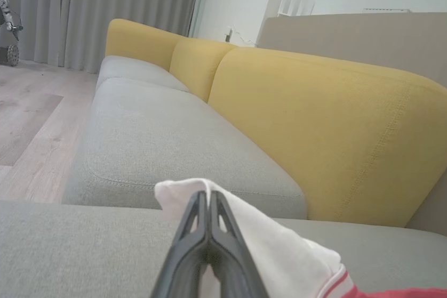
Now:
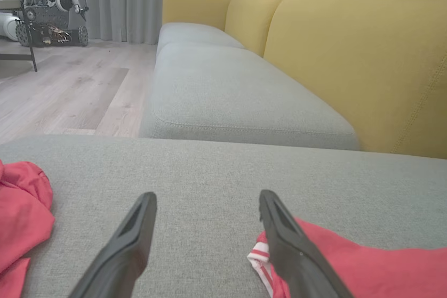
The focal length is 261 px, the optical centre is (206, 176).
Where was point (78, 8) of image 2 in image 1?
[10, 26]
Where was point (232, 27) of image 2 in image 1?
[177, 70]
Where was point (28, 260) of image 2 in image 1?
out of view
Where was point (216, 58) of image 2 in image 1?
[162, 102]
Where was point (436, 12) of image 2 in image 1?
[376, 88]
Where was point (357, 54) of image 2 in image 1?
[302, 115]
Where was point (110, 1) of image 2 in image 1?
[49, 24]
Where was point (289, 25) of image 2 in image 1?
[235, 77]
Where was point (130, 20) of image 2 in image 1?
[70, 46]
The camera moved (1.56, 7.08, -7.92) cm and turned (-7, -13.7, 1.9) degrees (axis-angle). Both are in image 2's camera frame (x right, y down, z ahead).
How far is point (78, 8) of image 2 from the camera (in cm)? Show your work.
Match in image 1: (10, 26)
Lens distortion: too large to triangulate
Depth ≈ 267.7 cm
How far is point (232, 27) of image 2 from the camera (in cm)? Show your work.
Match in image 1: (177, 70)
Lens distortion: small
Corrected for the turn = (177, 70) rotated by (7, 13.7, -1.9) degrees = (236, 31)
Parallax in x = 236 − 232 = 4 px, too small to triangulate
Depth ≈ 220.9 cm
